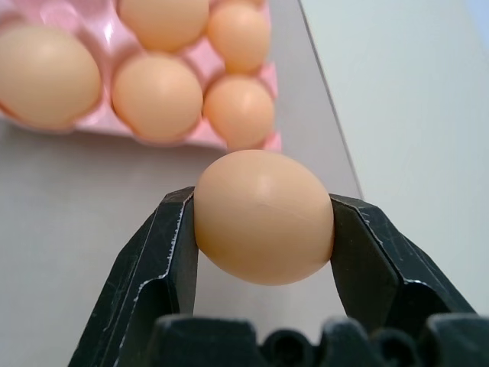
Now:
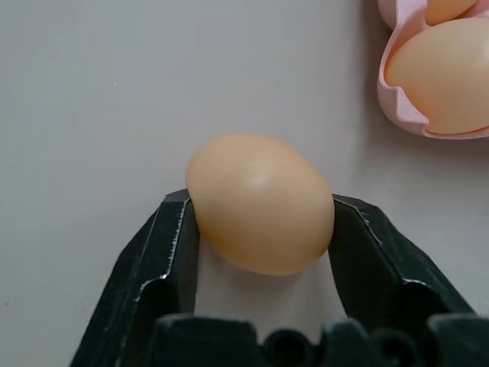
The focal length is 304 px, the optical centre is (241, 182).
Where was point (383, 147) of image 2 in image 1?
[16, 161]
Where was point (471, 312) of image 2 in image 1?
on the gripper
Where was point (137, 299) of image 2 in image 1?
on the gripper
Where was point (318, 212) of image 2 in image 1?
moved
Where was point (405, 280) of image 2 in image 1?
on the gripper
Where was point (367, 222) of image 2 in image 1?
on the gripper
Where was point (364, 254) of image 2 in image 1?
on the gripper
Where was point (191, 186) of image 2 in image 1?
moved
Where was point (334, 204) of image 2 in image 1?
on the gripper
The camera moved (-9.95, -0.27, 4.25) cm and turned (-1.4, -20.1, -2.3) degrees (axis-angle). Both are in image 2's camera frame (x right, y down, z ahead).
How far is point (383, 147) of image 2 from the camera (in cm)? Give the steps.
In image 1: (16, 161)
Lens distortion: small
Corrected for the turn = (16, 161) rotated by (1.4, 20.1, 2.3) degrees = (152, 152)
Shift in x = 152 - 383 = -231 px
Pixels from centre = 152 - 241 = -89 px
Depth = (focal length × move right - pixels from centre × move ahead) / shift = (304 × (-9.95) - (-89) × 4.25) / (-231) = (-3024.8 - (-378.25)) / (-231) = -2646.55 / (-231) = 11.5 cm
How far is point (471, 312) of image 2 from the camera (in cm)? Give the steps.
In image 1: it moves with the camera, so can't triangulate
Estimated depth ≈ 5.8 cm
